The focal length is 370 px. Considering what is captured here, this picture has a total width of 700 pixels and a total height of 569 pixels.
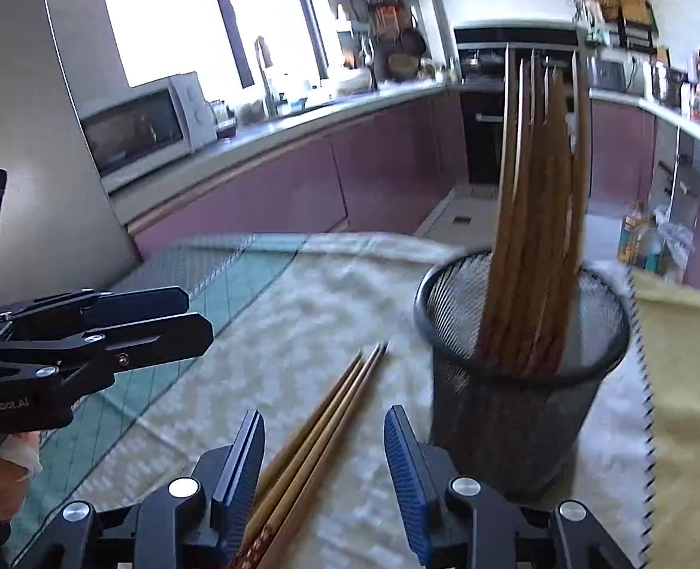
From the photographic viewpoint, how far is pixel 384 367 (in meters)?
0.240

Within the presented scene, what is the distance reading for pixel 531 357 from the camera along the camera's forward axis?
14.4 cm

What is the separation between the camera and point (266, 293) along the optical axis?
0.348 m

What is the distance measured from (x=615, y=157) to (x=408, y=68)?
1.523m

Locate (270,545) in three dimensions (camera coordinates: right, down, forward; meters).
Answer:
(-0.037, 0.126, 0.142)

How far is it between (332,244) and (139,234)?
44.0 cm

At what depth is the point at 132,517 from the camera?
0.060 metres

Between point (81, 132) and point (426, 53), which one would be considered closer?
point (81, 132)

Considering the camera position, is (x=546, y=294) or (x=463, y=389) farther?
(x=546, y=294)

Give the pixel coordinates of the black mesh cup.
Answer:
(523, 395)

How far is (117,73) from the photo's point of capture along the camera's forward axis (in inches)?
36.64

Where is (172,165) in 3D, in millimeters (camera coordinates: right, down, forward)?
(-443, -316, 826)

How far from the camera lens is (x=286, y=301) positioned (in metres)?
0.330

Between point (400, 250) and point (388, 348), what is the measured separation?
127 mm

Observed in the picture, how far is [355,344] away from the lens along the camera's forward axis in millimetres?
267

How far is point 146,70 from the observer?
1.117 m

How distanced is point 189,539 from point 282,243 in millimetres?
389

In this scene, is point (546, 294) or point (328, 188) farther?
point (328, 188)
